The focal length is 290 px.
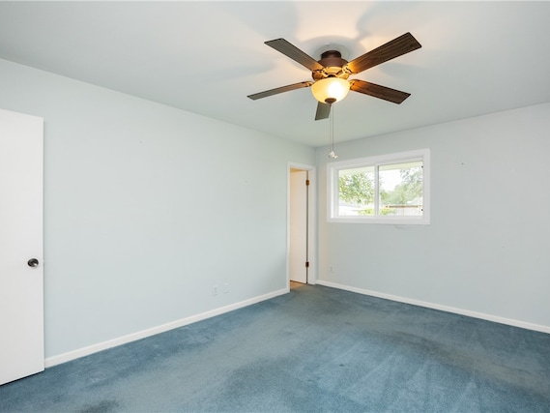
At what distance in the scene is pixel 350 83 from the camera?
7.05 ft

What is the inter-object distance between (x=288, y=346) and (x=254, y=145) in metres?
2.69

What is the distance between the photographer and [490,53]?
2.10m

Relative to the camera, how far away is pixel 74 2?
171 centimetres

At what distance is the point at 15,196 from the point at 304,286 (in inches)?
159

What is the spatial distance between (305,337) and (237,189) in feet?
6.77

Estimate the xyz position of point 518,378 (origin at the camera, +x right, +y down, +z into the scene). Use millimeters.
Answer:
(1932, 1363, 2203)

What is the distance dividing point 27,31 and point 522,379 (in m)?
4.42

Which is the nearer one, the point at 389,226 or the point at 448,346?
the point at 448,346

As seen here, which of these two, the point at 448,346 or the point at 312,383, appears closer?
the point at 312,383

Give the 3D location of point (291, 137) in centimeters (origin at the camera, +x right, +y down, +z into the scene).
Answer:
(27, -109, 455)

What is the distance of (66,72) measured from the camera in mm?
2534

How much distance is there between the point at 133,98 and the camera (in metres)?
3.02

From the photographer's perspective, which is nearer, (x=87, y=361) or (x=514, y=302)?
(x=87, y=361)

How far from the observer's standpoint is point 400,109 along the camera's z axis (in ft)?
10.8

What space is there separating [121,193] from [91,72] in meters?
1.11

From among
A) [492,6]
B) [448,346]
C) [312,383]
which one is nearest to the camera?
[492,6]

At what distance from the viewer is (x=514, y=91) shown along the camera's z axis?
274 cm

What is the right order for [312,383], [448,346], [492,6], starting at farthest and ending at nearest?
[448,346] > [312,383] > [492,6]

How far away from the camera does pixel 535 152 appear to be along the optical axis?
3.10m

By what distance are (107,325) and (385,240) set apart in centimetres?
366

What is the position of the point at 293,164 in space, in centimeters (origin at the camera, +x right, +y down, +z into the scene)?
(31, -70, 482)

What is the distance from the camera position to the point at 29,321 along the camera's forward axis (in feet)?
7.72
